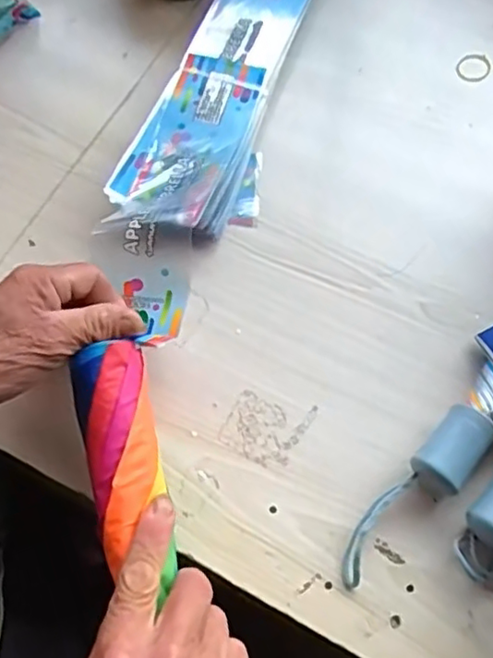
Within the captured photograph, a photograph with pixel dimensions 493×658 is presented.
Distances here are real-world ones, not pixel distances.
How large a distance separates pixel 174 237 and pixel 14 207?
16.4cm

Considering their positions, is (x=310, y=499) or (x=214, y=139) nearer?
(x=310, y=499)

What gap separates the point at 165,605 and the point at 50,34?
0.529m

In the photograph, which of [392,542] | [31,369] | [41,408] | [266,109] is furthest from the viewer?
[266,109]

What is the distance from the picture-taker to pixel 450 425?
44.2cm

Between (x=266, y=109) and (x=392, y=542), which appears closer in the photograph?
(x=392, y=542)

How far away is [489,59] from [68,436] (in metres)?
0.521

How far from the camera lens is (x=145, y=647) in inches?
13.65

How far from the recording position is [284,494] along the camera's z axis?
45.4cm

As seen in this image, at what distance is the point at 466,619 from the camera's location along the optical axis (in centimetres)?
42.1

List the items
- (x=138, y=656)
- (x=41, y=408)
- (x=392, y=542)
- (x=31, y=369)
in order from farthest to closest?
(x=41, y=408), (x=392, y=542), (x=31, y=369), (x=138, y=656)

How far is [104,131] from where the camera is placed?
1.882 ft

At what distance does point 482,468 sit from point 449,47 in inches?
16.08

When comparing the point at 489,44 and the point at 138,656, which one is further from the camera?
the point at 489,44

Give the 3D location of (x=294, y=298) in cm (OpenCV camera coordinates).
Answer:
(4.0, -2.5, 51.5)

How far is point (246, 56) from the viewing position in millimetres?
567

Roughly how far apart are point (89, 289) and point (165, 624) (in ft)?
0.709

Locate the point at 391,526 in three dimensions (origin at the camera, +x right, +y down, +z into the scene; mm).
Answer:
(102, 138, 443)

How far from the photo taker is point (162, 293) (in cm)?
47.4

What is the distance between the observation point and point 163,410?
1.570 ft

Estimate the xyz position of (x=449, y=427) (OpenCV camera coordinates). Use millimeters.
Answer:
(143, 69, 441)

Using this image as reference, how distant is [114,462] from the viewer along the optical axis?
0.402 metres

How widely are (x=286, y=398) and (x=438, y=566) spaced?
6.15 inches
